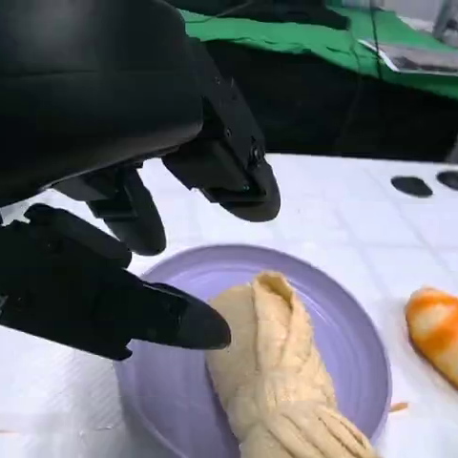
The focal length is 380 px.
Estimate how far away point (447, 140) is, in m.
0.81
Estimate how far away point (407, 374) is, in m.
0.29
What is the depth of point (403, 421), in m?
0.26
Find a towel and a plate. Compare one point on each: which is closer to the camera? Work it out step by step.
Towel: pixel (285, 377), depth: about 19.5 cm
Plate: pixel (358, 334), depth: about 29.8 cm
Comparison: 19.5 < 29.8
Closer to the camera: towel
